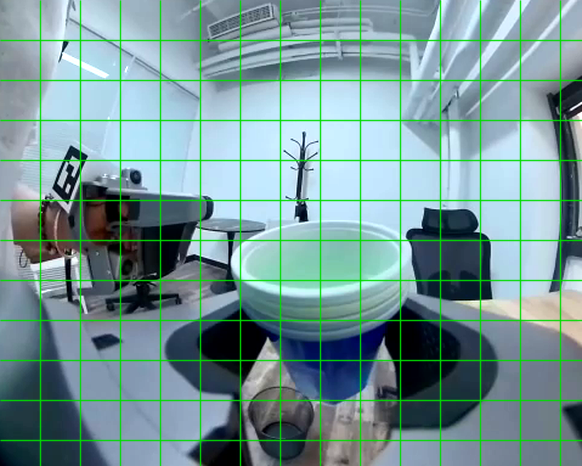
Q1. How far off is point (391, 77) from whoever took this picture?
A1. 143 centimeters.

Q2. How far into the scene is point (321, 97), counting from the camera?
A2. 178 centimeters.

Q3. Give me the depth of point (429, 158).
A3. 142 centimeters.

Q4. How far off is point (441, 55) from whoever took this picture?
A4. 53 centimeters.

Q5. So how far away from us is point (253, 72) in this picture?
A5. 212 centimeters.

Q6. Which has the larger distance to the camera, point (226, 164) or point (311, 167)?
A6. Point (226, 164).

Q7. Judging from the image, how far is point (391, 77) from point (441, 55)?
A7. 121 centimeters.

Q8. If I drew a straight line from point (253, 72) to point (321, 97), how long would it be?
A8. 128 centimeters.

